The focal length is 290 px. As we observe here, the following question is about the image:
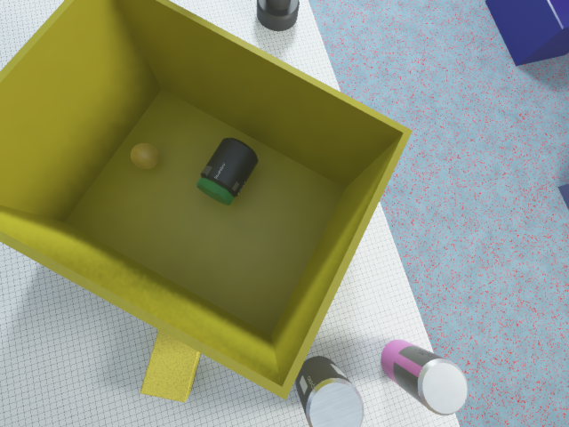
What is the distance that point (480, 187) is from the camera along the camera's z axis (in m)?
1.274

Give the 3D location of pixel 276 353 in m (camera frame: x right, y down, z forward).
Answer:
(-0.009, 0.170, 0.357)

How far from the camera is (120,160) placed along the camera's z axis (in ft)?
1.664

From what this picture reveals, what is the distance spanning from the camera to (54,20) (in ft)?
1.021

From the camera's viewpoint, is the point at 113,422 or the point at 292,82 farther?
the point at 113,422

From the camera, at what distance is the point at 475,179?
4.196 ft

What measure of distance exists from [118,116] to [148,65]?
0.097 metres

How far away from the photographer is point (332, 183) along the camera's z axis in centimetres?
53.4

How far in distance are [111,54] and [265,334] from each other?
1.500ft

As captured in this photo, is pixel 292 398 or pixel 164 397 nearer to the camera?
pixel 164 397

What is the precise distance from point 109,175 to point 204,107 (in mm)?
201

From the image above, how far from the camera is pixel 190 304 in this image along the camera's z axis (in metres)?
0.384

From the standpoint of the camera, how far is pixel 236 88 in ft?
1.346

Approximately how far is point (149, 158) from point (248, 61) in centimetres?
23.8

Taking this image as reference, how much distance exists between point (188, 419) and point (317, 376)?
0.710ft

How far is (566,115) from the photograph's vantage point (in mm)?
1390

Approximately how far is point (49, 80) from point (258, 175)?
0.996 feet

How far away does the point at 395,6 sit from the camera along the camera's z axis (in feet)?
4.675

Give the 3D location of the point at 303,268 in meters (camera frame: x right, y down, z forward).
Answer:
(0.033, 0.093, 0.499)

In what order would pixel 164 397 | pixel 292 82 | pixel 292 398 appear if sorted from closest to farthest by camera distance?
pixel 292 82
pixel 164 397
pixel 292 398

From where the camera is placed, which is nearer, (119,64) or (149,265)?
(119,64)

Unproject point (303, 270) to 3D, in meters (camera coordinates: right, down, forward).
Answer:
(0.032, 0.097, 0.498)

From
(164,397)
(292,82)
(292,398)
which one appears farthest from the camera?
(292,398)
